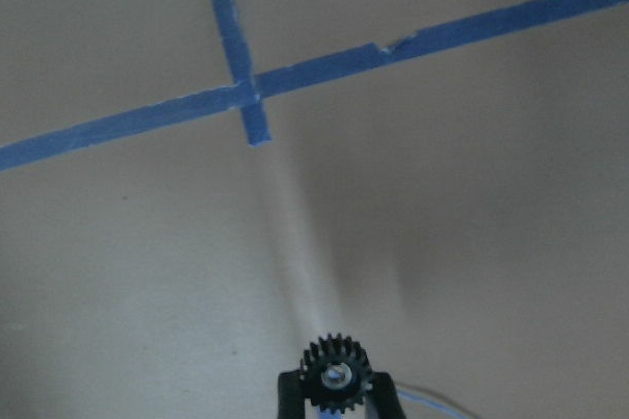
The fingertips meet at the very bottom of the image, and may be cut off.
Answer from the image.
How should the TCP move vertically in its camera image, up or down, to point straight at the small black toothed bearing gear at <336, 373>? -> Up.
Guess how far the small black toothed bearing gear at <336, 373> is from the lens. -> ~14.9 cm.
